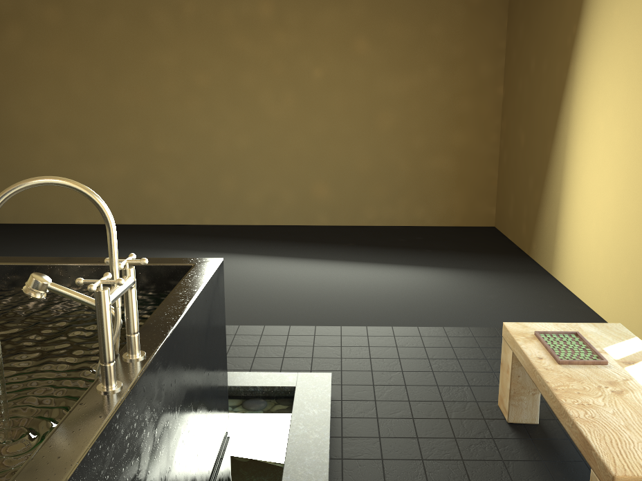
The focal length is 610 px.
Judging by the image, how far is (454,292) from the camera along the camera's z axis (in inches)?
172

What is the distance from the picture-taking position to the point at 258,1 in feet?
20.0

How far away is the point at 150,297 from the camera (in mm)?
2296

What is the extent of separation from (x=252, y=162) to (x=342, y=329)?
322 cm

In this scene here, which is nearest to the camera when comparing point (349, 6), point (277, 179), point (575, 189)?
point (575, 189)

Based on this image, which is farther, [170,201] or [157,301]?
[170,201]

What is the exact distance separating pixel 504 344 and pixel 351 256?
2.73 m

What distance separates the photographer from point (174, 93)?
6.32 m

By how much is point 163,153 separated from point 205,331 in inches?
185

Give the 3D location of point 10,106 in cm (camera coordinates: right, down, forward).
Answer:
(-322, -139, 640)

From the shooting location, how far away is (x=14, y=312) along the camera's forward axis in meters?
2.14

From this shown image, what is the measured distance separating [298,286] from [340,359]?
1.31 meters

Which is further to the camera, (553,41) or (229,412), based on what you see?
(553,41)

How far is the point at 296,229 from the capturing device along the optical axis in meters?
6.39

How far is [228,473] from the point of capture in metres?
2.28

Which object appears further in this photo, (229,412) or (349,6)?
(349,6)

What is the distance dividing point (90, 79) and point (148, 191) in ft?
4.17

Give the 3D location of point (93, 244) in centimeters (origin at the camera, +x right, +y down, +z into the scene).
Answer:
(-212, 3, 578)

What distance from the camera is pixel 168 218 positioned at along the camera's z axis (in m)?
6.63

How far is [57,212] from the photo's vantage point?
6.65 metres

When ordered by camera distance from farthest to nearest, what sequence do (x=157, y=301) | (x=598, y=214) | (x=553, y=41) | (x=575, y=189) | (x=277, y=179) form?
(x=277, y=179), (x=553, y=41), (x=575, y=189), (x=598, y=214), (x=157, y=301)

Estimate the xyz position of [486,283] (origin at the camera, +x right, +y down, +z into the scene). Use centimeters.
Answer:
(124, 32, 459)

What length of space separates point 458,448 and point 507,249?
11.3 ft
